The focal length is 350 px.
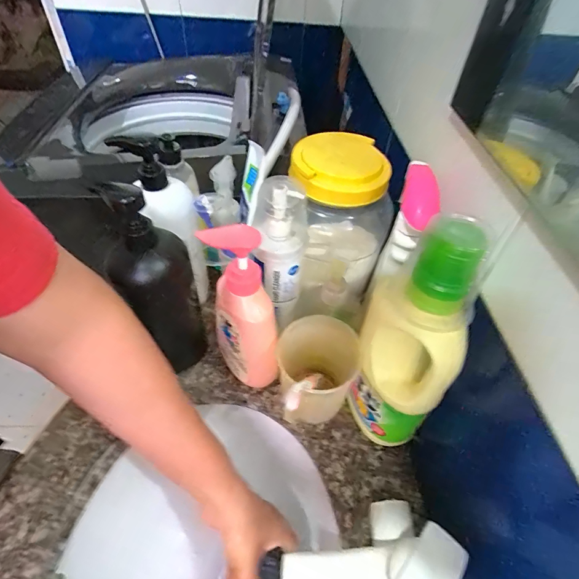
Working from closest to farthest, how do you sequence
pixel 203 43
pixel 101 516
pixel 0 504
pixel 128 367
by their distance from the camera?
pixel 128 367 → pixel 0 504 → pixel 101 516 → pixel 203 43

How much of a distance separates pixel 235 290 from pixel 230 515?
22.3 centimetres

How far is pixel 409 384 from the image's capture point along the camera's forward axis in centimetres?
33.2

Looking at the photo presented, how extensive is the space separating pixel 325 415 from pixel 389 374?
110mm

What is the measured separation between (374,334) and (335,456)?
0.17m

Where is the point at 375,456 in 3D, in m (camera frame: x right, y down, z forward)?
(0.100, 0.195, 0.412)

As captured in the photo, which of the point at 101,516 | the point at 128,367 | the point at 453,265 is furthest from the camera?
the point at 101,516

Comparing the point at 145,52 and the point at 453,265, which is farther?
the point at 145,52

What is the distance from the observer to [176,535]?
1.459ft

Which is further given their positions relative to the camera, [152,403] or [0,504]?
[0,504]

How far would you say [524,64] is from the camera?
313 mm

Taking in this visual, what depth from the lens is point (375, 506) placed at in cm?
36.7

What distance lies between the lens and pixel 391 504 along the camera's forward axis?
366mm

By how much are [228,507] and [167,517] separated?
0.15 meters

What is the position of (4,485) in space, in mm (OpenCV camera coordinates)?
(-297, 204, 369)

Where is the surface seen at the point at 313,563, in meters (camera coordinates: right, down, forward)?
(0.020, 0.231, 0.299)

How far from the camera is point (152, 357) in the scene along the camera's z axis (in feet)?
1.07

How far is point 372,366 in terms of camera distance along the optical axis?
0.35 metres

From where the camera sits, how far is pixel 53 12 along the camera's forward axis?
2.868 ft

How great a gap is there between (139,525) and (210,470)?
6.96 inches

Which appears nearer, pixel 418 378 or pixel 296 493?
pixel 418 378

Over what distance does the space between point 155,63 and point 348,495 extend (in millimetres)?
1117

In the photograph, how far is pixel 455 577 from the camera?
0.863 ft
